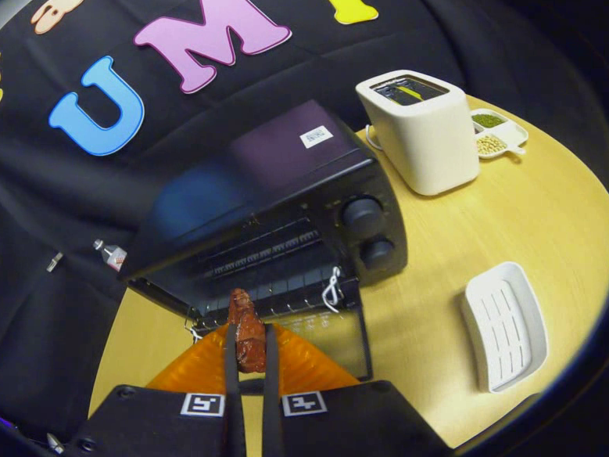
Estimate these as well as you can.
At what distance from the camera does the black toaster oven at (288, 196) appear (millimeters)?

approx. 195 mm

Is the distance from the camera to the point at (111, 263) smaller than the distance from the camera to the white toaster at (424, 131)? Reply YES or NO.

NO

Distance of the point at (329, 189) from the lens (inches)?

approx. 7.6 in

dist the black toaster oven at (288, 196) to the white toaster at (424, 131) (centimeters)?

approx. 21.5 cm

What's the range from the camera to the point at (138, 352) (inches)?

approx. 15.4 in

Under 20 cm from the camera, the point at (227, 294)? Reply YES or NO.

NO

